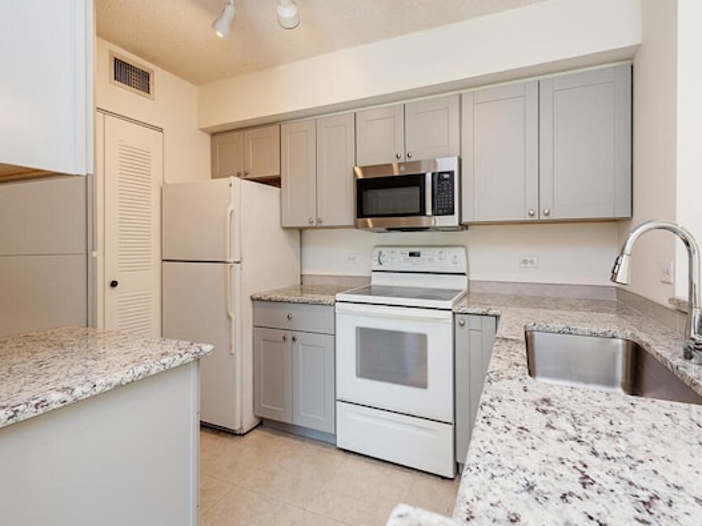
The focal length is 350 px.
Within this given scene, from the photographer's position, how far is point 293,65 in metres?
2.43

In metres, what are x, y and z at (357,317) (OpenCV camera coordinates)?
(0.05, 0.32, 2.12)

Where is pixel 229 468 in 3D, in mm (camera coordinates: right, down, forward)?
(-675, 1155, 2110)

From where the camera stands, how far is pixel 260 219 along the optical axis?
2.50 meters

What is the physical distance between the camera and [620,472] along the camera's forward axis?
503mm

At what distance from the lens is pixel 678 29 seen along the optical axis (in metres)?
1.13

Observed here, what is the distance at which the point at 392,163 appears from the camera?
7.24ft

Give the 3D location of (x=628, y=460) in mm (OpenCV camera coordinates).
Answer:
(439, 309, 533)

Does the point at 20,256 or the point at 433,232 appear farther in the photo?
the point at 433,232

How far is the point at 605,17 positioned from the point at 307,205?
203 cm

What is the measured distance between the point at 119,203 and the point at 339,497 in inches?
86.8

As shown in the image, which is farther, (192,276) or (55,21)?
(192,276)

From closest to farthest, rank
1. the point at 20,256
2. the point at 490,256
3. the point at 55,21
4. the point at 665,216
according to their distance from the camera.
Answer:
the point at 55,21 → the point at 665,216 → the point at 20,256 → the point at 490,256

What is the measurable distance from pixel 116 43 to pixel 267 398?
253 centimetres

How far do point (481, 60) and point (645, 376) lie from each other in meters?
1.72

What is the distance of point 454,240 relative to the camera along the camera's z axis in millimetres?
2396

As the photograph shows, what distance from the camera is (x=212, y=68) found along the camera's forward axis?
2.55 meters

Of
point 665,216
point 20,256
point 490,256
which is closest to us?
point 665,216

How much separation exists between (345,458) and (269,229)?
1.58m

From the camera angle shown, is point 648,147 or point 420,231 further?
point 420,231

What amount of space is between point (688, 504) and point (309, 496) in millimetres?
1777

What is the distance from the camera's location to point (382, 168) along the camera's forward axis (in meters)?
2.22

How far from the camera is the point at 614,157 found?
169 cm
